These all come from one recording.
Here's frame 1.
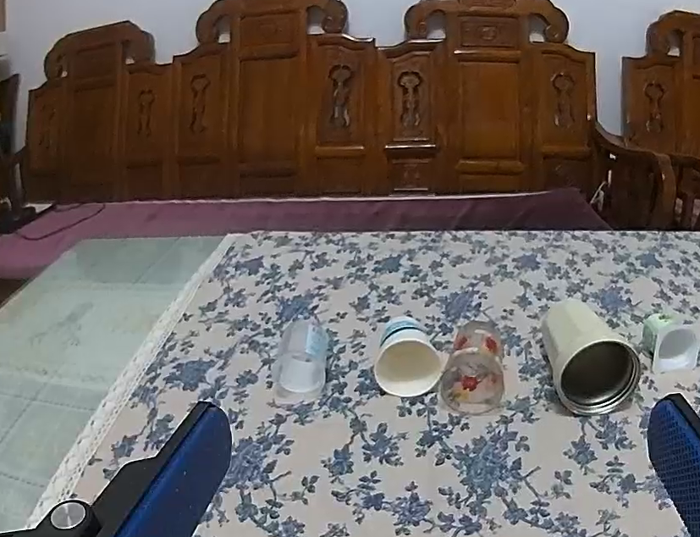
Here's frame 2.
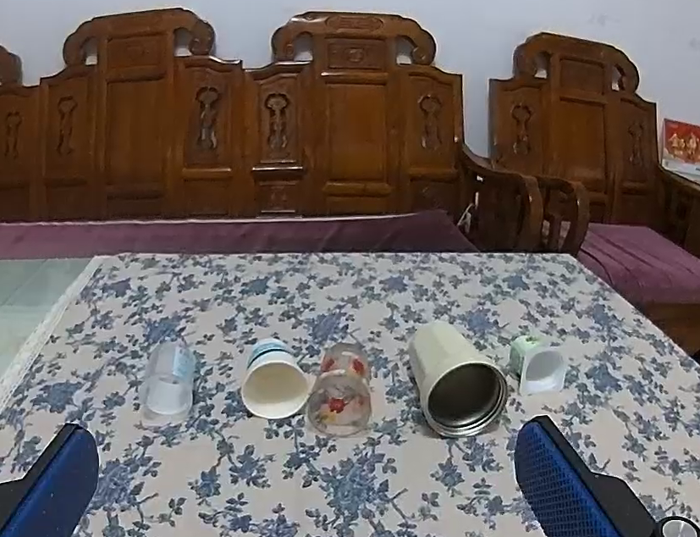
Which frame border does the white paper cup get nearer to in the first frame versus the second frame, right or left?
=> Right.
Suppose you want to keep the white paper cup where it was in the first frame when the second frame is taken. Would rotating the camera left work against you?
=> No.
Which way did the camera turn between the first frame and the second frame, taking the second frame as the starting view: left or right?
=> Left.
